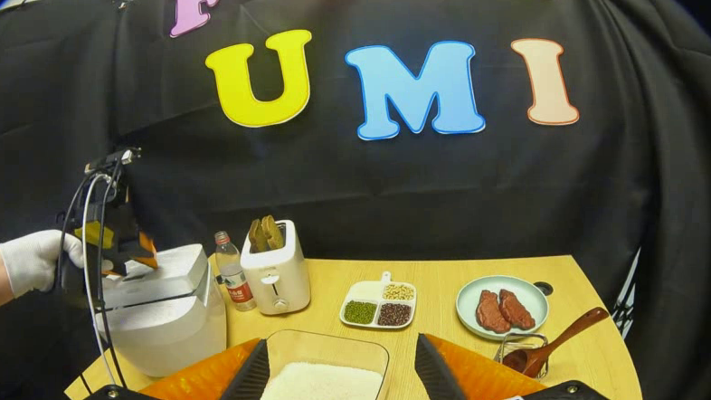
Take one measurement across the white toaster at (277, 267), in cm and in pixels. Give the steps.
Real span ≈ 12.1 cm
Edge pixels: (246, 276), (304, 260)
Apparent span = √((304 - 246)² + (276 - 260)²) = 60 px
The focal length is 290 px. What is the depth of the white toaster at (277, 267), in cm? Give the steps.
Distance from the camera = focal length · real span / apparent span = 290 · 12.1 / 60 = 58.5 cm
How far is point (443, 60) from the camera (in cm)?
63.1
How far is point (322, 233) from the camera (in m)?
0.875
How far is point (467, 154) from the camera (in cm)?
71.8
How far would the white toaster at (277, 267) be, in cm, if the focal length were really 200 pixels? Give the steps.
Distance from the camera = focal length · real span / apparent span = 200 · 12.1 / 60 = 40.3 cm
